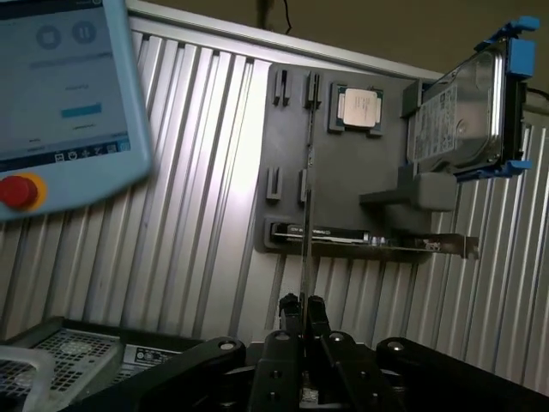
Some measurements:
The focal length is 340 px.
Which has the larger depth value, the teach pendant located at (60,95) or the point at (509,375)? The point at (509,375)
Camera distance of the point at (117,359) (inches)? Around 12.9 inches
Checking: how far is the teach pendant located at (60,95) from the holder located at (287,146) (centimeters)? Around 23.7 centimeters
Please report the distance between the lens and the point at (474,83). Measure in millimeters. Around 280 millimeters
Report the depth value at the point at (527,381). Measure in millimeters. Around 404 millimeters
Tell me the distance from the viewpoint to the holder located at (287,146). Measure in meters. Around 0.382 meters
